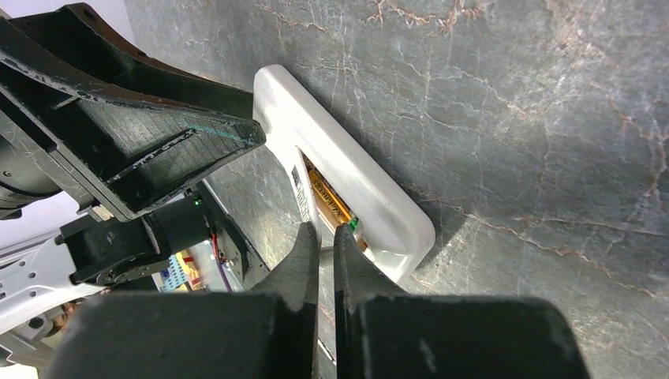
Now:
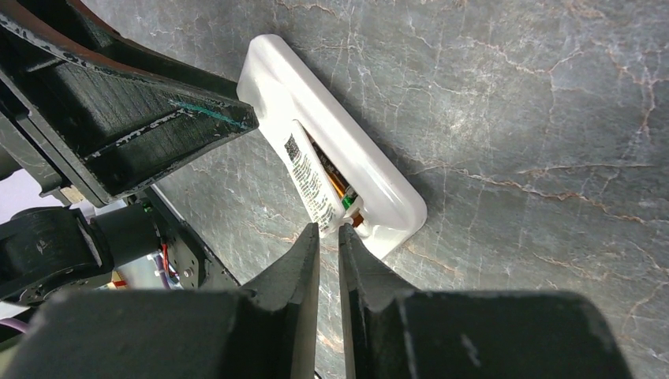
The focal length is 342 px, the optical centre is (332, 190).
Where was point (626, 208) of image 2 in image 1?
[633, 278]
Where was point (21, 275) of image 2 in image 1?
[96, 262]
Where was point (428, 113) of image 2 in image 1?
[421, 144]
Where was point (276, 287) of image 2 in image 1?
on the gripper
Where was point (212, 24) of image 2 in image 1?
[231, 37]
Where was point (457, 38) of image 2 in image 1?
[445, 67]
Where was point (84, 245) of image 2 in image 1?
[144, 236]
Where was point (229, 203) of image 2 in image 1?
[260, 205]
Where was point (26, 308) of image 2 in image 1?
[102, 287]
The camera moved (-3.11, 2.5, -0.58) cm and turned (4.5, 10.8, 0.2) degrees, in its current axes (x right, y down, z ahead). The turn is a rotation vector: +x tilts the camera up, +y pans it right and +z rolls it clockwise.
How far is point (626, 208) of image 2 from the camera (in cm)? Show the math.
Same point in image 1: (633, 278)
Lens distortion: small
With the camera's turn undone = (633, 278) rotated by (-4.5, -10.8, -0.2) degrees = (539, 293)
Parallax in x = 539 − 626 = -87 px
Pixels from centre = 539 − 332 = 207 px
Depth = (focal length × move right − pixels from centre × move ahead) ÷ parallax = (342 × (-3.11) − 207 × (-0.58)) ÷ (-87) = (-1063.62 − (-120.06)) ÷ (-87) = -943.56 ÷ (-87) = 10.8 cm
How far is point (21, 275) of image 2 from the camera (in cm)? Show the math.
Same point in image 1: (96, 262)
Lens distortion: small
With the camera's turn undone = (96, 262) rotated by (-4.5, -10.8, -0.2) degrees = (-22, 307)
Parallax in x = -22 − 21 = -43 px
Pixels from centre = -22 − 332 = -354 px
Depth = (focal length × move right − pixels from centre × move ahead) ÷ parallax = (342 × (-3.11) − (-354) × (-0.58)) ÷ (-43) = (-1063.62 − 205.32) ÷ (-43) = -1268.94 ÷ (-43) = 29.5 cm
